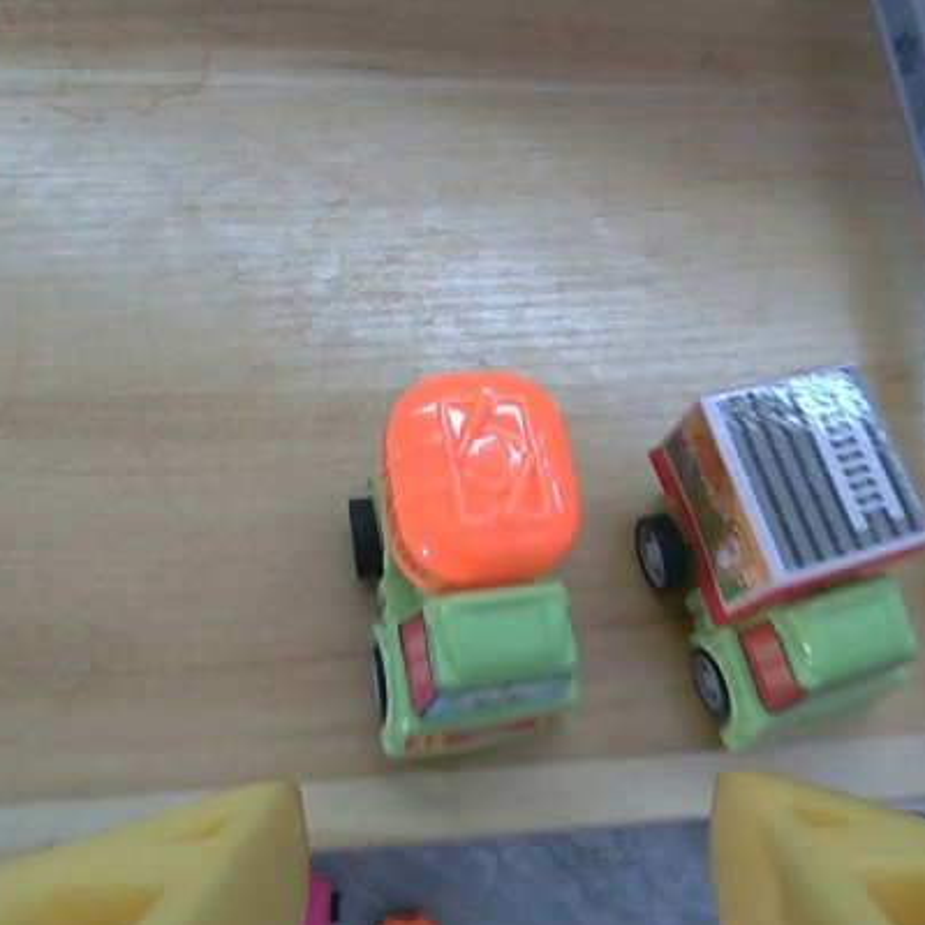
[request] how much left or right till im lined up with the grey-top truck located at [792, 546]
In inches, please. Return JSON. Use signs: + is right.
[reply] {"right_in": 1.5}
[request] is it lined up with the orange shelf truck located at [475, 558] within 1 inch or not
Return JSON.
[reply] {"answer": true}
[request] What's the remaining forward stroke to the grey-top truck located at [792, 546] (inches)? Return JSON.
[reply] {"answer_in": 1.4}
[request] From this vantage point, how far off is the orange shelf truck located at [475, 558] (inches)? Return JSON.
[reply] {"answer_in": 4.6}
